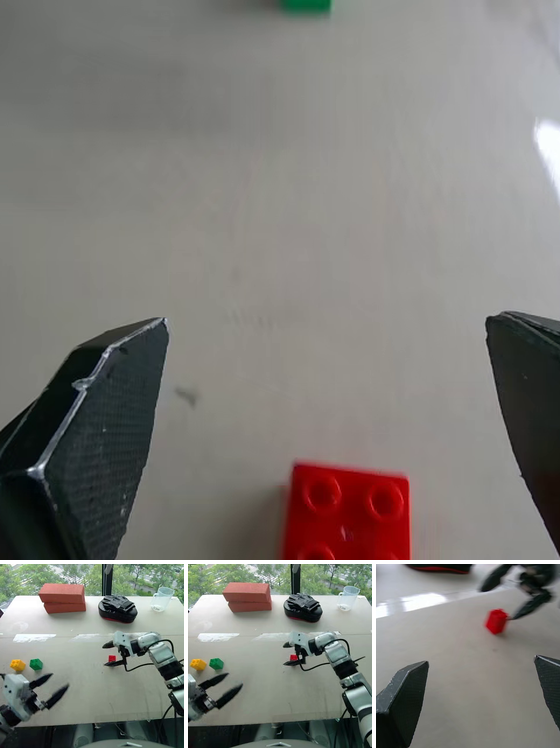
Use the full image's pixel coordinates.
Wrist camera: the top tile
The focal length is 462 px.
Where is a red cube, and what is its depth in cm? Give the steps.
Location: (345, 512)
Edges: (287, 511), (410, 511)
Size in pixels = 410 - 287 = 123 px
Real size ≈ 3.1 cm
Depth = focal length · real size / size in pixels = 462 · 3.1 / 123 = 11.6 cm
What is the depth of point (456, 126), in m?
0.249
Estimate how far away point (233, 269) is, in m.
0.188
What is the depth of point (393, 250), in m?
0.200
